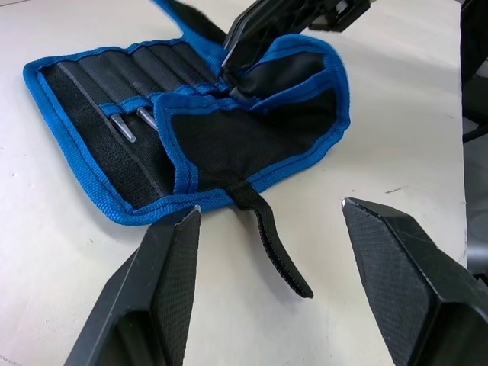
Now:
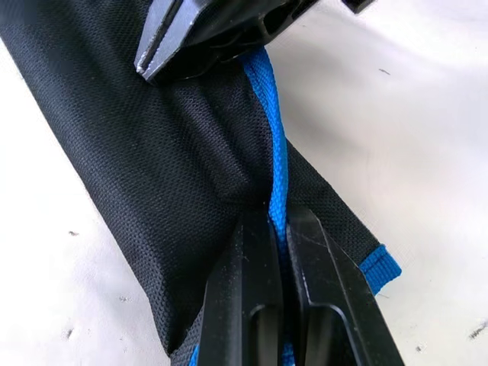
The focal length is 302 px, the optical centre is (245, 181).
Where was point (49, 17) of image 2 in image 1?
[176, 49]
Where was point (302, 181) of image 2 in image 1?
[291, 115]
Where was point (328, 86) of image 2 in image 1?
hidden
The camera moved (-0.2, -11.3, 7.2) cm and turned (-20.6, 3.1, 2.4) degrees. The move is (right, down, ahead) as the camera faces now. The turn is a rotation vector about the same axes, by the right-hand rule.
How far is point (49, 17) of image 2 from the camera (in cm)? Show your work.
In image 1: (176, 49)
Lens distortion: small
Corrected for the turn = (176, 49) rotated by (20.6, -3.1, -2.4) degrees = (127, -112)
Parallax in y = -112 − 17 = -129 px
Pixels from centre = -112 − 181 = -293 px
Depth = (focal length × move down − pixels from centre × move ahead) / parallax = (302 × (-11.3) − (-293) × 7.2) / (-129) = (-3412.6 − (-2109.6)) / (-129) = -1303 / (-129) = 10.1 cm
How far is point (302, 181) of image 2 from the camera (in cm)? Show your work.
In image 1: (291, 115)
Lens distortion: small
Corrected for the turn = (291, 115) rotated by (20.6, -3.1, -2.4) degrees = (275, -16)
Parallax in y = -16 − 181 = -197 px
Pixels from centre = -16 − 181 = -197 px
Depth = (focal length × move down − pixels from centre × move ahead) / parallax = (302 × (-11.3) − (-197) × 7.2) / (-197) = (-3412.6 − (-1418.4)) / (-197) = -1994.2 / (-197) = 10.1 cm
